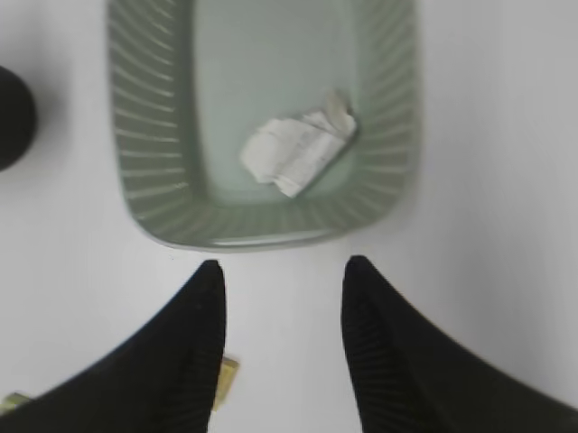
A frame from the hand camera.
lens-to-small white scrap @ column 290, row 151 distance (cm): 29.1
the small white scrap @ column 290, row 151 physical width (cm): 4.4
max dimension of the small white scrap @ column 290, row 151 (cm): 7.8
